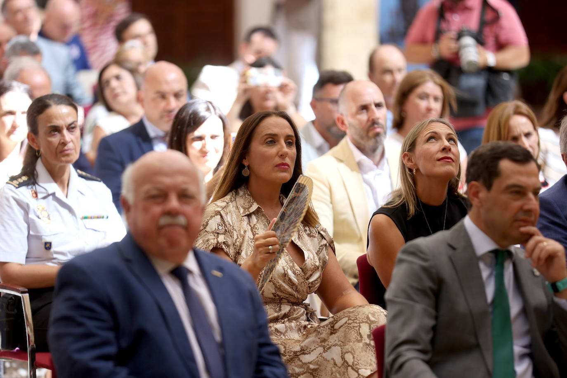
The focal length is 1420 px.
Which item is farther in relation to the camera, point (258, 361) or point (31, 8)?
point (31, 8)

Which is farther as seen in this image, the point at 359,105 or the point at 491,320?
the point at 359,105

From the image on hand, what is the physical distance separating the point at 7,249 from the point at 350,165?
2.56 m

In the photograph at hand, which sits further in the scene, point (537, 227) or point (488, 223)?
point (537, 227)

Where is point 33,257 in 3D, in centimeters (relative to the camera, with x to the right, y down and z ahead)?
(-106, 29, 603)

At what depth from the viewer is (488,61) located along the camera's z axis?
10484mm

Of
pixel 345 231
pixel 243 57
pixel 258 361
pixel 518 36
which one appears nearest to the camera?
pixel 258 361

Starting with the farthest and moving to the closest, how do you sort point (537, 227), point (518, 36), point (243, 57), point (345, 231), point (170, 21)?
1. point (170, 21)
2. point (243, 57)
3. point (518, 36)
4. point (345, 231)
5. point (537, 227)

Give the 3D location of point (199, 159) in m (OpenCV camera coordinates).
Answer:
(-0.45, -0.16, 7.56)

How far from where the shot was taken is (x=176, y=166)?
3586 millimetres

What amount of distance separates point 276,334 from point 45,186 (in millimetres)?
1527

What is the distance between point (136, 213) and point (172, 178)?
13cm

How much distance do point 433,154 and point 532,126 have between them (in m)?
2.69

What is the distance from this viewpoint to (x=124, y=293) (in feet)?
11.3

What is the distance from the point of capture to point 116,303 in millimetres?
3393

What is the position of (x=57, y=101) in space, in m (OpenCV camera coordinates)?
(-1.04, -0.40, 6.55)

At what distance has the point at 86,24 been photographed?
19.8 metres

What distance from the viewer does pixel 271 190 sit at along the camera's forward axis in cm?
576

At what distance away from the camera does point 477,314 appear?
12.9 feet

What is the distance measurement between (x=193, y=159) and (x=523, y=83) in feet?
39.2

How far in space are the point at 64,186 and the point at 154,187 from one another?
3.06 metres

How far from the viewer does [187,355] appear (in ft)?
11.3

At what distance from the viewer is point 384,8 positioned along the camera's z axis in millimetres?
15172
